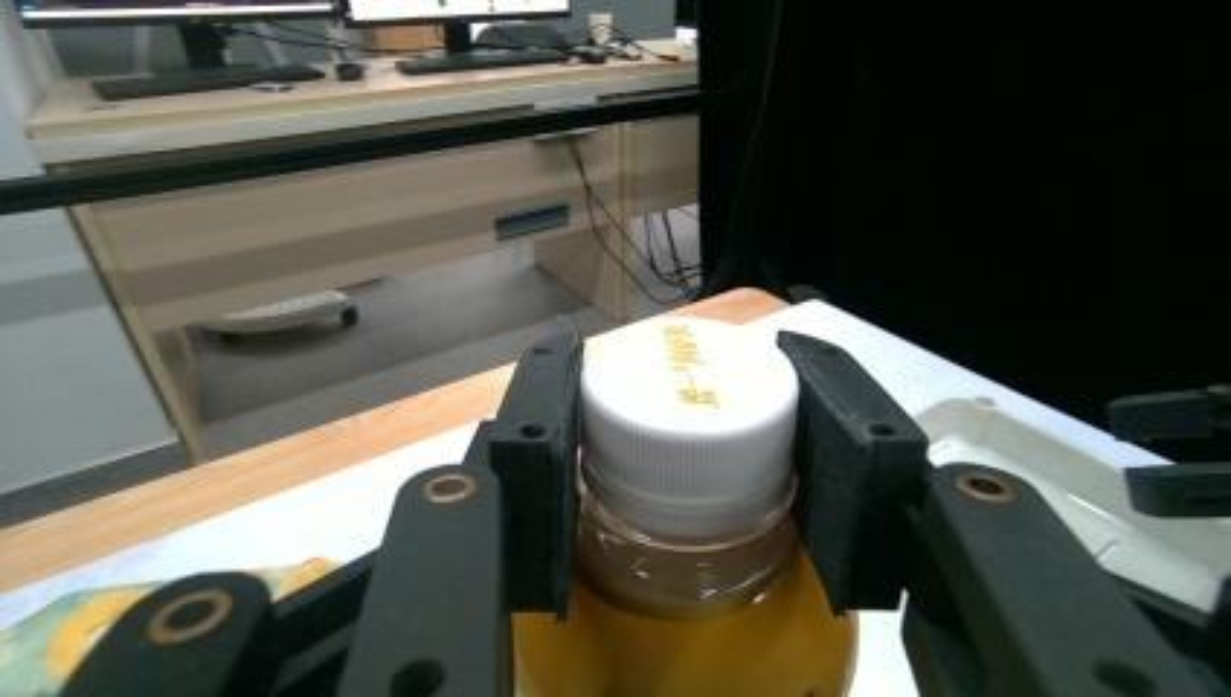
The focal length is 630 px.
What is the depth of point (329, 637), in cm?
6.5
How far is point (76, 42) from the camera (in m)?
1.577
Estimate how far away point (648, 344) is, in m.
0.099
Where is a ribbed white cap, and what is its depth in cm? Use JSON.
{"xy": [689, 384], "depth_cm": 8.8}
